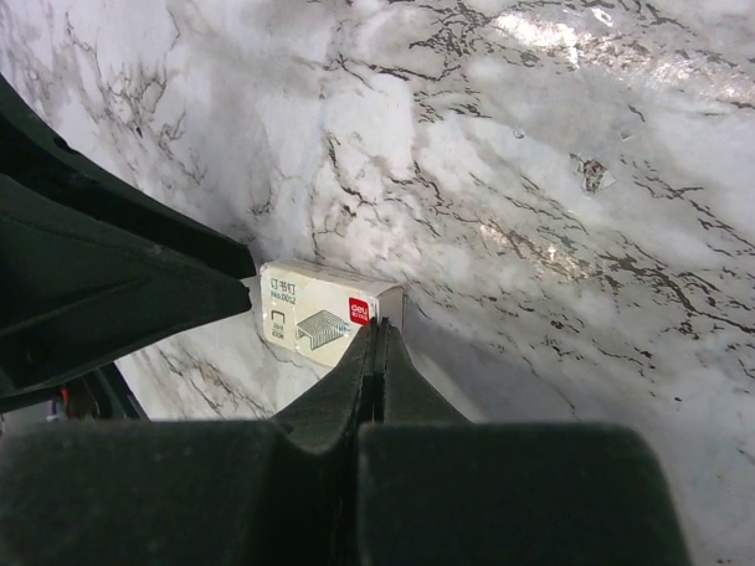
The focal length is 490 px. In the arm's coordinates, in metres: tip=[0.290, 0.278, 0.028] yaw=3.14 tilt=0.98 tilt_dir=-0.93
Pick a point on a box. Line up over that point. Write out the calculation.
Box: pixel (316, 305)
Spot straight below the gripper: (410, 329)
Offset right in the image ≈ -0.027 m
Offset up in the image ≈ 0.007 m
Image right, in the arm's axes = (cos(yaw), sin(yaw)) = (cos(3.14), sin(3.14)) = (-1.000, 0.002)
Image up, in the arm's axes = (-sin(yaw), cos(yaw)) = (-0.002, -1.000)
Move = offset right × image right + offset up × image up = -0.027 × (-1.000, 0.002) + 0.007 × (-0.002, -1.000) = (0.027, -0.007) m
Goal = tip + move = (0.290, 0.278) + (0.027, -0.007) = (0.317, 0.271) m
Length of the move = √(0.027² + (-0.007)²) = 0.028 m
Lined up before moving (within 0.02 m)? 0.028 ≥ 0.02, so no
